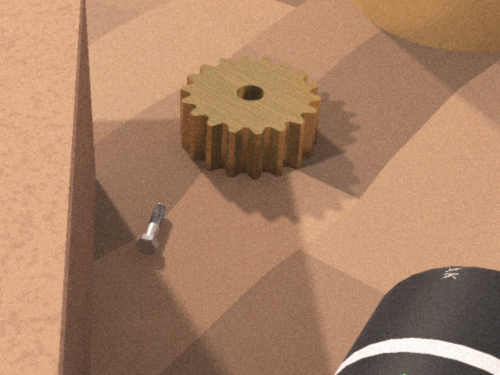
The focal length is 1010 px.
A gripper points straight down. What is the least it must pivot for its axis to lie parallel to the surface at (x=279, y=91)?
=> About 90 deg
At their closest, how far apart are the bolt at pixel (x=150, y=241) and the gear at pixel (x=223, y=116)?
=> About 1.1 inches
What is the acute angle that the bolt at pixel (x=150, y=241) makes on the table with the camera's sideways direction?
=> About 81 deg
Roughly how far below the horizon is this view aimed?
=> About 39 deg
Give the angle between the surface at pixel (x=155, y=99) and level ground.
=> About 0 deg
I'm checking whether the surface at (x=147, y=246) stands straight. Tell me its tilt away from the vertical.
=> About 1 deg
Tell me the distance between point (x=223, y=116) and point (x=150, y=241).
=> About 2.3 inches
